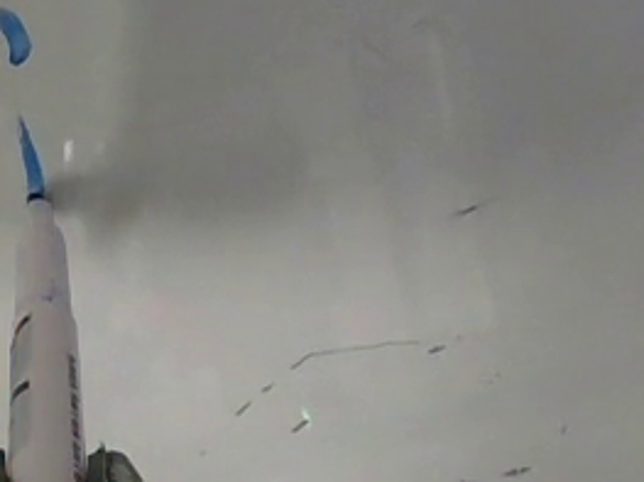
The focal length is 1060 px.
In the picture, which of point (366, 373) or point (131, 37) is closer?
point (131, 37)

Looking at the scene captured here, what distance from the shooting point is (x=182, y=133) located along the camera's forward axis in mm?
177

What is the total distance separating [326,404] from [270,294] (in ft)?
0.12

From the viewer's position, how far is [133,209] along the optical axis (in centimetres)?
18.4

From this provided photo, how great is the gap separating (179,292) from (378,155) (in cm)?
4.4

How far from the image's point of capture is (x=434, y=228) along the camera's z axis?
0.20 metres

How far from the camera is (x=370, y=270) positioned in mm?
204

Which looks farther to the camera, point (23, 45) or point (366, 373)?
point (366, 373)

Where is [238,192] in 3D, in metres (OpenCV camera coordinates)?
(-0.015, -0.008, 0.187)

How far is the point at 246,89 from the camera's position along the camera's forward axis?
0.17 meters

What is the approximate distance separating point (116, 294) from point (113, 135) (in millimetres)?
36

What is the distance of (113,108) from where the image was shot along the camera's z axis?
171 mm

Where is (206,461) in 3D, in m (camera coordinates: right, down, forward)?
(-0.025, 0.049, 0.232)

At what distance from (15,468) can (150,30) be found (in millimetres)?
74

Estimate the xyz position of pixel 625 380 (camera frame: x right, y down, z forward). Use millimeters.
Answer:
(60, 30, 237)

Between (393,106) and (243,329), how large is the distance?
0.05m

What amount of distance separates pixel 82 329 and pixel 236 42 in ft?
0.21

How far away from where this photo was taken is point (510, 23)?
0.577ft

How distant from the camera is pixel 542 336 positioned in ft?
0.73

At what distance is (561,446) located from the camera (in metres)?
0.25
